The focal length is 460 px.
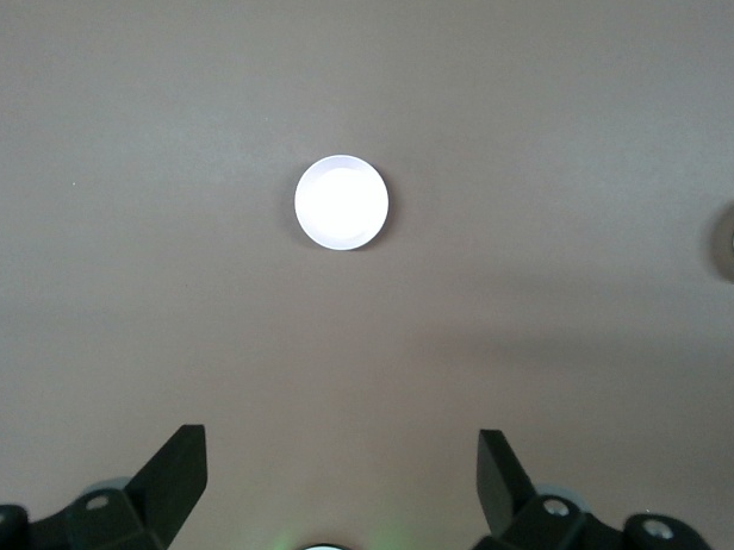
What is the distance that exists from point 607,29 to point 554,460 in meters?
0.60

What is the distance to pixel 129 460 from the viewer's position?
2.302 feet

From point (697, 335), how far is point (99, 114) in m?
0.88

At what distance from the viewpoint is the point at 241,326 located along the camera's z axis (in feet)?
2.18

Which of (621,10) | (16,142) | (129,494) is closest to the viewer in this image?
(129,494)

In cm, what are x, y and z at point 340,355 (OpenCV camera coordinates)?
(-3.9, 11.6, 66.5)

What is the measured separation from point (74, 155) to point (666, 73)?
801mm

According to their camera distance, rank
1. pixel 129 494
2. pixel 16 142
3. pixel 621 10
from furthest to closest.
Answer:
pixel 16 142, pixel 621 10, pixel 129 494

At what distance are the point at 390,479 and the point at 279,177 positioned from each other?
1.543 feet

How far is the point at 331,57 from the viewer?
609mm

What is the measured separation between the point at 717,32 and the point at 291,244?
0.62m

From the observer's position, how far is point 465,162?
622 millimetres

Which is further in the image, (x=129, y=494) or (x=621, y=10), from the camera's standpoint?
(x=621, y=10)

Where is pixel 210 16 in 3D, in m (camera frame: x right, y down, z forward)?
(-0.205, -0.339, 0.607)

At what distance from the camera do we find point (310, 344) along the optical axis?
0.67 meters

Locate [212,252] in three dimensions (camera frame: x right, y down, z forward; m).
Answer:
(-0.217, -0.031, 0.652)

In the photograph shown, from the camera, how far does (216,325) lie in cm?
66.6

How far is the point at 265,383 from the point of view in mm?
676

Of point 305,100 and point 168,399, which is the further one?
point 168,399

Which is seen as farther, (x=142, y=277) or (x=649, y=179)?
(x=142, y=277)

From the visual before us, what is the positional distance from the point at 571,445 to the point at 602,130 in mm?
449

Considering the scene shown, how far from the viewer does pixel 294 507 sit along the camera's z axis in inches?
27.68

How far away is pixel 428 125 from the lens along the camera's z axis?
617 mm
